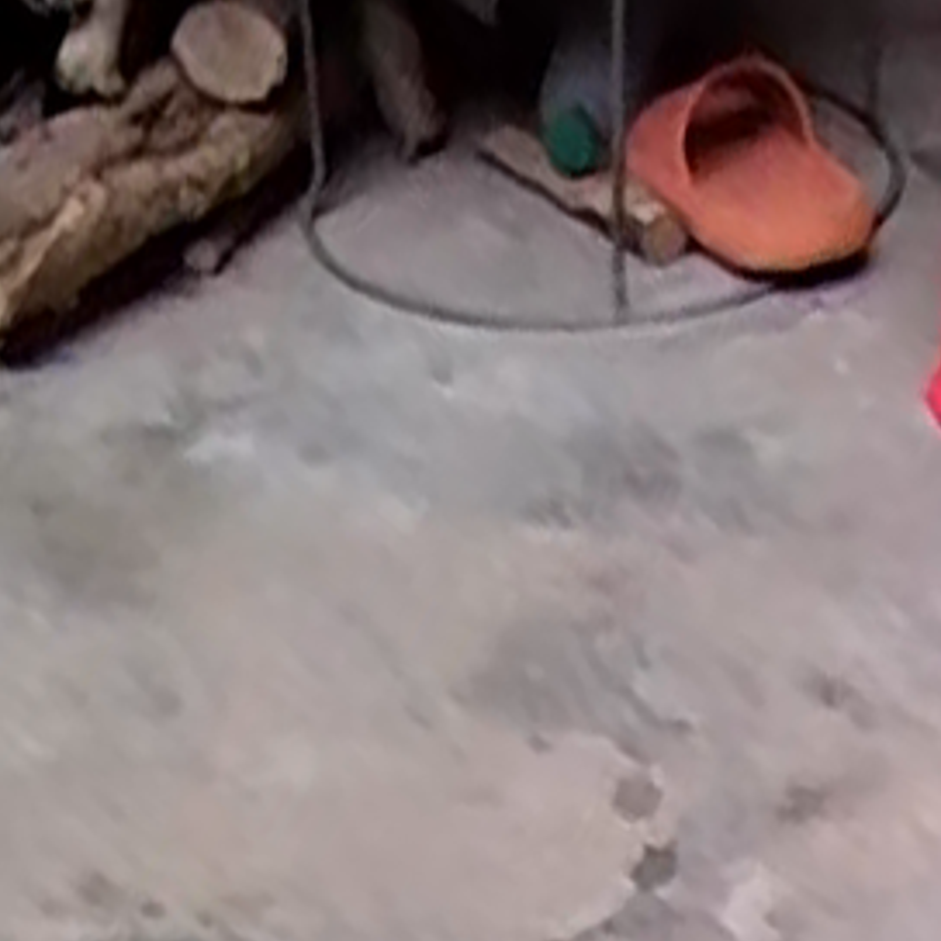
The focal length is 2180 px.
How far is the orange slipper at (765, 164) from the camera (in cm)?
128.2
